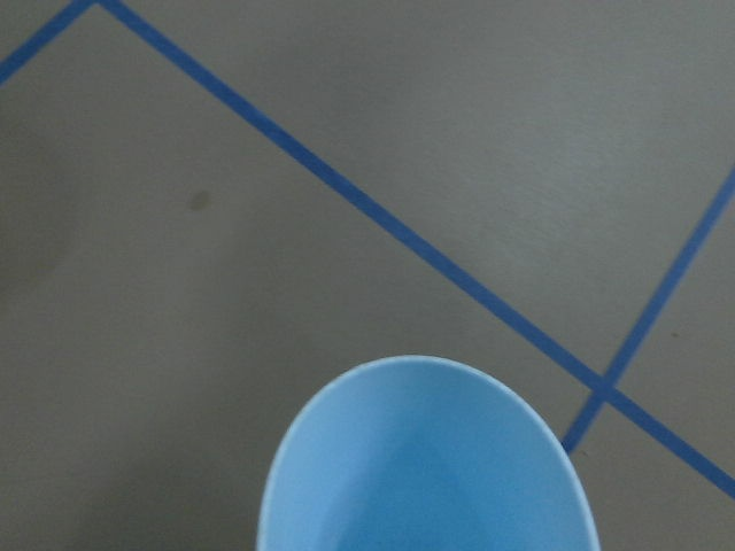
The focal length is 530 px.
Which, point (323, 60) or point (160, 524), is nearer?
point (160, 524)

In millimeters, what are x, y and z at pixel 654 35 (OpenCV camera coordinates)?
(204, -170, 376)

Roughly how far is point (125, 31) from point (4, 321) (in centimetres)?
18.3

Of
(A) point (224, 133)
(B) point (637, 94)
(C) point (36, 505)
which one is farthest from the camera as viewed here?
(B) point (637, 94)

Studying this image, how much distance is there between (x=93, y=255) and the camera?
0.953 ft

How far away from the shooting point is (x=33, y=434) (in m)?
0.27

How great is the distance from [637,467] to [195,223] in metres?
0.29

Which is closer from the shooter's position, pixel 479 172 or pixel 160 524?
pixel 160 524

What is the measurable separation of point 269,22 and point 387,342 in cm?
21.4

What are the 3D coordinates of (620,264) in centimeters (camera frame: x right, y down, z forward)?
(16.0, -0.6, 33.4)

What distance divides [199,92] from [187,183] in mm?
58

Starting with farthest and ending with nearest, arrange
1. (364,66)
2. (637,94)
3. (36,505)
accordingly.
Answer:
(637,94)
(364,66)
(36,505)

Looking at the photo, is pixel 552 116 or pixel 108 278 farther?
pixel 552 116

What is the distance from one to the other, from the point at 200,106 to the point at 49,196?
0.10 metres

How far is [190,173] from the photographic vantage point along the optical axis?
0.31m

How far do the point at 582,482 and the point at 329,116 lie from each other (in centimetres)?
26.3

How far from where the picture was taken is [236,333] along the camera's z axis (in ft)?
0.96

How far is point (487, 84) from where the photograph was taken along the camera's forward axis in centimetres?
34.8

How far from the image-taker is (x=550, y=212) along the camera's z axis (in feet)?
1.10

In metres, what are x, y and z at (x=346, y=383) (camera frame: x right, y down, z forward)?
(-0.006, 0.031, 0.146)

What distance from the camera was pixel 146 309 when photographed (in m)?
0.29

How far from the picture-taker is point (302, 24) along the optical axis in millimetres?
338

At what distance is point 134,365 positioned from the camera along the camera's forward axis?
11.10 inches
